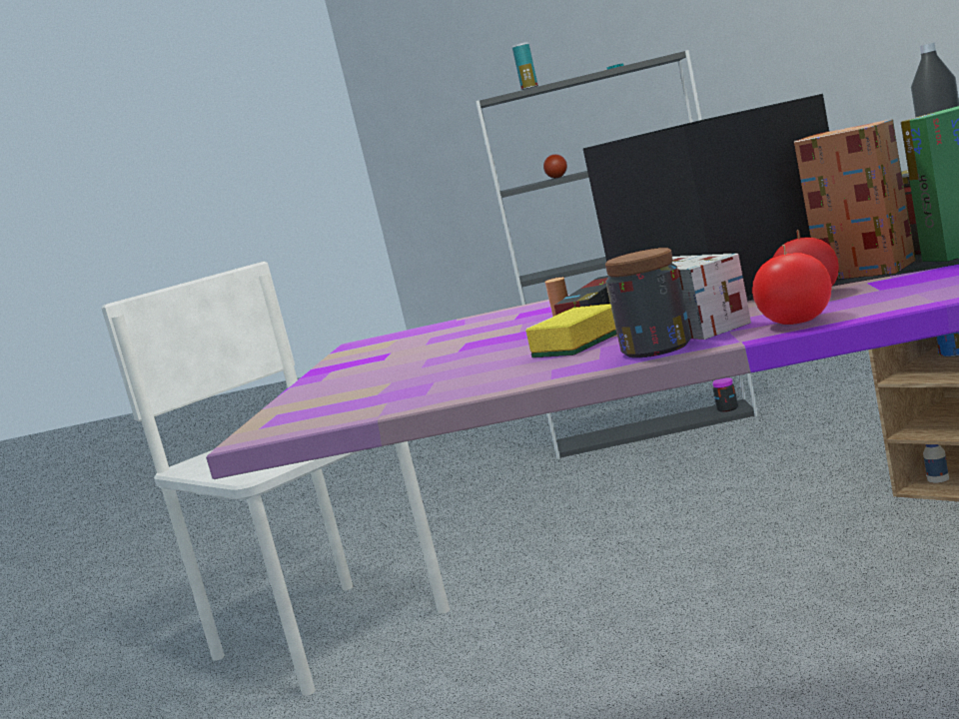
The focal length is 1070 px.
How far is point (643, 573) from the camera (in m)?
2.392
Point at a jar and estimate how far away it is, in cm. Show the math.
Location: (647, 303)
Edge pixels: (637, 252), (657, 354)
Size in the image = sqrt((657 - 637)**2 + (354 - 252)**2) = 104 px
Actual size ~ 10.9 cm
Depth = focal length * actual size / size in the image = 1070 * 10.9 / 104 = 112.1 cm
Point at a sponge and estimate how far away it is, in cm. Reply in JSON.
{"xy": [571, 332], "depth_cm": 122.3}
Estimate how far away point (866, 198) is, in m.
1.249
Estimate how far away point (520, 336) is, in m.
1.438
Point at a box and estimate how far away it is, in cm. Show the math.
Location: (857, 198)
Edge pixels: (843, 129), (869, 276)
Size in the image = sqrt((869 - 843)**2 + (276 - 129)**2) = 149 px
Actual size ~ 17.5 cm
Depth = focal length * actual size / size in the image = 1070 * 17.5 / 149 = 125.7 cm
